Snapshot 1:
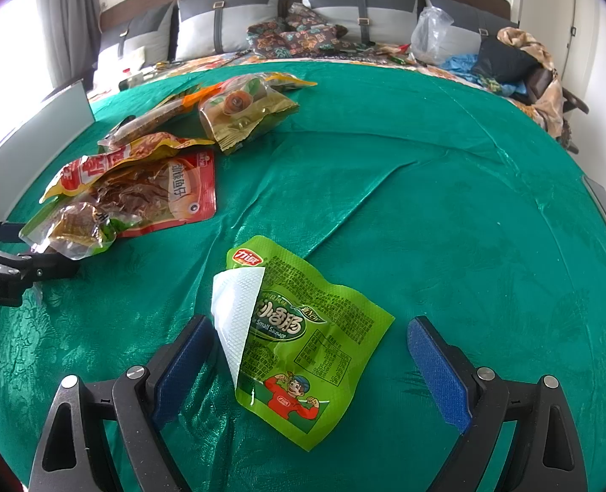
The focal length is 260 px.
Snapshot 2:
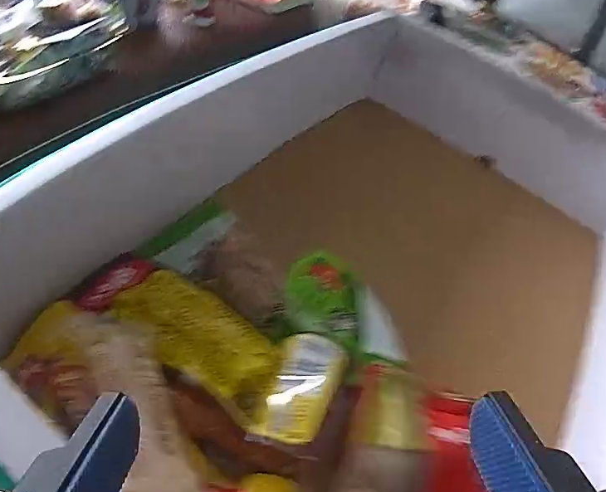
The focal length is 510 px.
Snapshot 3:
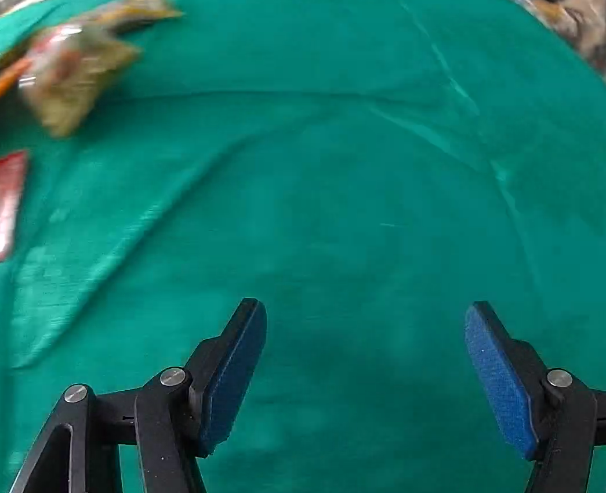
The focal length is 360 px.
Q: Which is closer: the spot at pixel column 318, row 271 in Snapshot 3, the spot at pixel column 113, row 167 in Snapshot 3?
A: The spot at pixel column 318, row 271 in Snapshot 3
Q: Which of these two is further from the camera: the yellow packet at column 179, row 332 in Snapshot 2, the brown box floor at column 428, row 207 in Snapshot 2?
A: The brown box floor
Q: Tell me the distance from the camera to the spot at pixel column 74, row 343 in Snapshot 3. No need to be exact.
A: Approximately 0.14 m
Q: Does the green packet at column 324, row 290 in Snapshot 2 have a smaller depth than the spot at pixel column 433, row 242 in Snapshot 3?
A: No
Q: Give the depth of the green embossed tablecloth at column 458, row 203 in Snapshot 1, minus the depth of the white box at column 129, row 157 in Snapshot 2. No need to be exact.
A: -0.10 m
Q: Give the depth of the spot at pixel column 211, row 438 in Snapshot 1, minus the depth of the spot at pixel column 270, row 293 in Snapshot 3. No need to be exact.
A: -0.07 m
